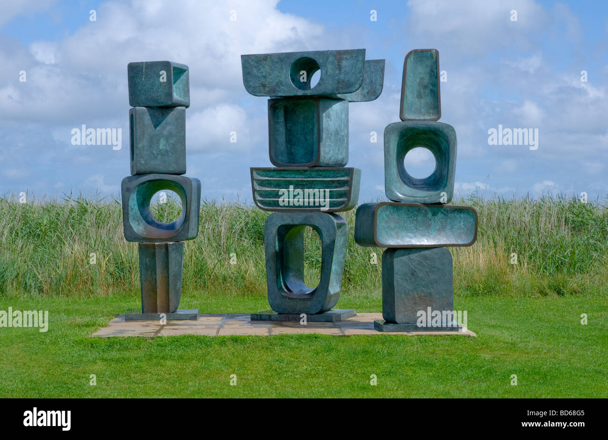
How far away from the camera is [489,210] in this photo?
12500 mm

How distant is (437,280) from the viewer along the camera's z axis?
23.2 ft

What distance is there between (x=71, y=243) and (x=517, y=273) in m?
6.92

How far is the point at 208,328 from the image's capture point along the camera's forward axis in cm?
734

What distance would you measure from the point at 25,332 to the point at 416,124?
4580mm

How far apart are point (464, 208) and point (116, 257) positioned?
5.92m

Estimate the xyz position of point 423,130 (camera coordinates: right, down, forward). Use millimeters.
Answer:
(1157, -868, 7000)

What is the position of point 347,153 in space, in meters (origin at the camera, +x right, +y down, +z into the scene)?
(0.48, -0.74, 7.98)

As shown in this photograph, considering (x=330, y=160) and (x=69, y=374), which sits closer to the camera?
(x=69, y=374)

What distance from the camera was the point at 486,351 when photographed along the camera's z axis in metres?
6.64

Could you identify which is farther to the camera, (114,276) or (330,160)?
(114,276)

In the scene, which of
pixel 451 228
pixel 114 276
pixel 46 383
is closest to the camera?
pixel 46 383

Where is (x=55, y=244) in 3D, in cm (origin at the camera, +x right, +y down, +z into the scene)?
(-407, 41, 1185)

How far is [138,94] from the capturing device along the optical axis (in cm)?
786

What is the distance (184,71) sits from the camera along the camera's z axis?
8047 mm

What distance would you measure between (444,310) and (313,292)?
1.45 m

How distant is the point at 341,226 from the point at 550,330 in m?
2.59

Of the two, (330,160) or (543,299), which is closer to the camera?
(330,160)

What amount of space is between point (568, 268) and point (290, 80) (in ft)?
20.5

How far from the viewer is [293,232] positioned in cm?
797

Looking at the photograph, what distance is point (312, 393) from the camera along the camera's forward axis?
544cm

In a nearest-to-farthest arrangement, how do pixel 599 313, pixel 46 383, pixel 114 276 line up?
pixel 46 383 < pixel 599 313 < pixel 114 276

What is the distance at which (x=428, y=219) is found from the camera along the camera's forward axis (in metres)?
7.07
